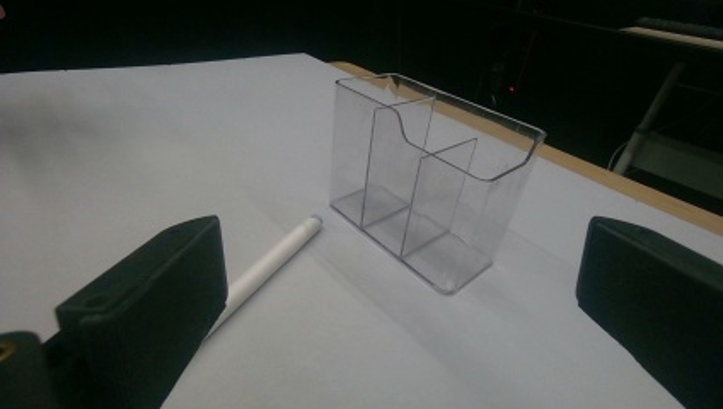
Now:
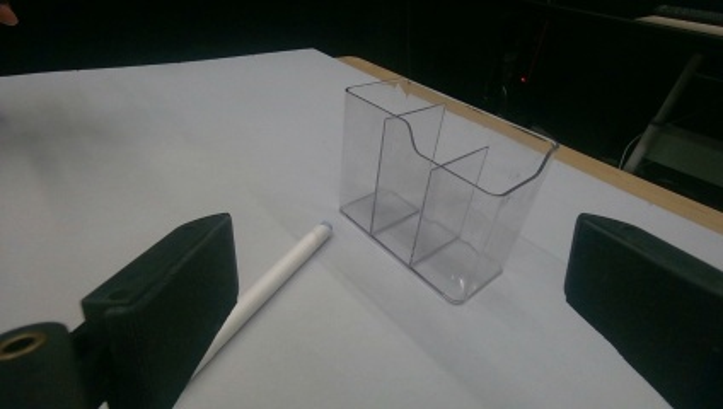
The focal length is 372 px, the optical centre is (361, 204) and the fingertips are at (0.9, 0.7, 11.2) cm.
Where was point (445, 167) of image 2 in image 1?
[436, 155]
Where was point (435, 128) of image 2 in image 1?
[425, 120]
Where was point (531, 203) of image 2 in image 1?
[519, 193]
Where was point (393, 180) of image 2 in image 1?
[383, 175]
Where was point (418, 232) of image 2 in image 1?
[408, 226]
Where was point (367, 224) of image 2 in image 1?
[357, 218]
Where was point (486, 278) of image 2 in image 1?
[477, 270]
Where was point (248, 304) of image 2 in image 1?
[238, 291]
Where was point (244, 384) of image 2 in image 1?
[233, 371]
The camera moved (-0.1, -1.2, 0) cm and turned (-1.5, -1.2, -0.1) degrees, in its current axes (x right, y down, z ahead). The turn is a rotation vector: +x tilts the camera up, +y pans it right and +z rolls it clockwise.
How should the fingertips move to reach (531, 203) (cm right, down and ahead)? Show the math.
Same point in image 1: (519, 193)
Lens distortion: small
With the camera's turn undone = (519, 193) rotated by (1.5, 1.2, 0.1) degrees = (528, 183)
Shift in y = 183 - 203 = -20 px
Pixels from centre = 183 - 204 = -21 px
Depth = (focal length · move down - pixels from centre · move ahead) / shift = (372 · (-1.2) - (-21) · 0) / (-20) = (-446.4 - 0) / (-20) = -446.4 / (-20) = 22.3 cm
Right of the camera = (x - centre x) · depth / focal length = (531 - 361) · 22.3 / 372 = 10.2 cm
Down from the camera = (y - centre y) · depth / focal length = (203 - 204) · 22.3 / 372 = -0.1 cm
Offset = (right, down, depth) - fingertips = (10.2, -0.1, 22.3) - (0.9, 0.7, 11.2) = (9.3, -0.8, 11.1) cm
Would the fingertips close on that exact spot? no
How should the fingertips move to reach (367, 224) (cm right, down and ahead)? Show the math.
Same point in image 1: (357, 218)
Lens distortion: small
With the camera's turn undone = (357, 218) rotated by (1.5, 1.2, 0.1) degrees = (365, 208)
Shift in y = 208 - 224 = -16 px
Pixels from centre = 208 - 204 = 4 px
Depth = (focal length · move down - pixels from centre · move ahead) / shift = (372 · (-1.2) - 4 · 0) / (-16) = (-446.4 - 0) / (-16) = -446.4 / (-16) = 27.9 cm
Right of the camera = (x - centre x) · depth / focal length = (367 - 361) · 27.9 / 372 = 0.4 cm
Down from the camera = (y - centre y) · depth / focal length = (224 - 204) · 27.9 / 372 = 1.5 cm
Offset = (right, down, depth) - fingertips = (0.4, 1.5, 27.9) - (0.9, 0.7, 11.2) = (-0.5, 0.8, 16.7) cm
Would the fingertips close on that exact spot? no
